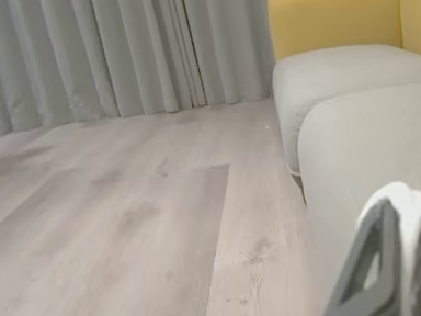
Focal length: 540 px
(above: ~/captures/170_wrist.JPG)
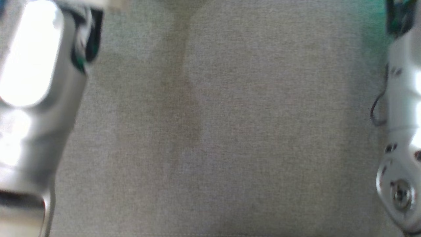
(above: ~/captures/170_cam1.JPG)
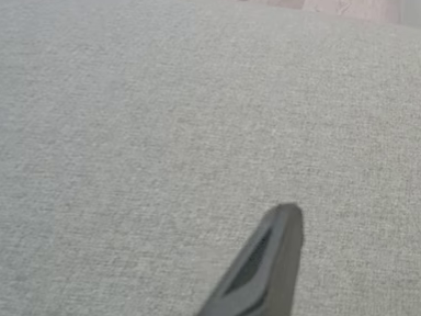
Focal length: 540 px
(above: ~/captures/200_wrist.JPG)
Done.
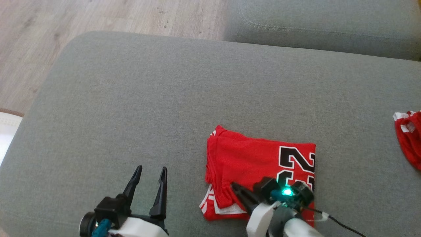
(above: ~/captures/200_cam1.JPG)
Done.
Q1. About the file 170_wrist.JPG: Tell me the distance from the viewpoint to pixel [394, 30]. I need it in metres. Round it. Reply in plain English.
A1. I'd say 2.4 metres.

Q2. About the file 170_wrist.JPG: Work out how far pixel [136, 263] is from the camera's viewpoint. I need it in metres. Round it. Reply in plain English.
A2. That's 1.5 metres.

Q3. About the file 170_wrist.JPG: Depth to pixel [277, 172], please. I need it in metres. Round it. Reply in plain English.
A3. 2.0 metres.

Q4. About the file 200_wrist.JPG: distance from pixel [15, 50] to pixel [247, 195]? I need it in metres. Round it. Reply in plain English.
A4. Just about 0.2 metres.

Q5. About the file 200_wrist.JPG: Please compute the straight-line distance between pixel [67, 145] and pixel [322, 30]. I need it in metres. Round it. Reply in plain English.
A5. Best guess: 0.2 metres.

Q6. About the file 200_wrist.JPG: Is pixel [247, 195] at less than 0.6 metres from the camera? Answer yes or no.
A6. yes

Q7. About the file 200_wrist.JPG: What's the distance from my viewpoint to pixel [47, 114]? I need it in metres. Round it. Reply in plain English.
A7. Pixel [47, 114] sits about 0.3 metres away.

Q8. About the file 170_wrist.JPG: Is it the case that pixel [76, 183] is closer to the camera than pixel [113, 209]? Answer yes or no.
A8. no

